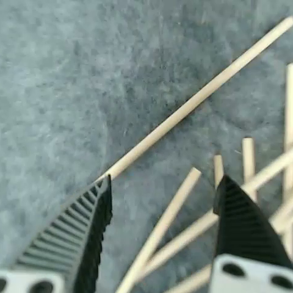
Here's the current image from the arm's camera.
Prompt: Find the depth of point (86,46). Use centimeters. Answer in JSON.
Response: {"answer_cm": 15.1}

Prompt: Camera-to-longer stick located at (198,98) range, in centimeters? Answer in JSON.
Response: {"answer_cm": 15.2}

Prompt: How far from the camera would you say point (122,63) is, in centimeters? Answer in JSON.
Response: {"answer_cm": 15.2}

Prompt: How far away from the viewer does point (147,247) sit, in centimeters? Answer in JSON.
Response: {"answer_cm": 16.1}

